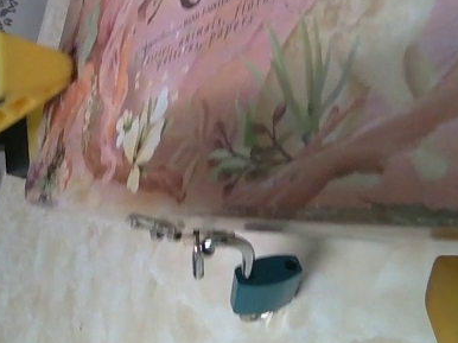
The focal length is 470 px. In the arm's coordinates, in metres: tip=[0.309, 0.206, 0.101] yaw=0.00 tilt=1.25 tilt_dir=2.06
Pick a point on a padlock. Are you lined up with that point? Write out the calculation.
Padlock: at (267, 283)
Going straight down, the gripper lands at: (220, 283)
Offset right in the picture ~ -0.047 m, ignoring height (the point only appears right of the landing spot because of the viewpoint)
Offset up in the picture ~ 0.013 m
Picture right, in the arm's axes = (cos(yaw), sin(yaw)) = (cos(0.00), sin(0.00)) = (1.000, 0.000)
Picture up, in the arm's axes = (-sin(yaw), cos(yaw)) = (0.000, 1.000)
Move = offset right * picture right + offset up * picture up = -0.047 * (1.000, 0.000) + 0.013 * (0.000, 1.000) = (-0.047, 0.013) m
Target = tip + move = (0.309, 0.206) + (-0.047, 0.013) = (0.262, 0.219) m
Distance to move = sqrt((-0.047)**2 + 0.013**2) = 0.049 m
Lined up (within 0.02 m)? 0.049 >= 0.02, so no
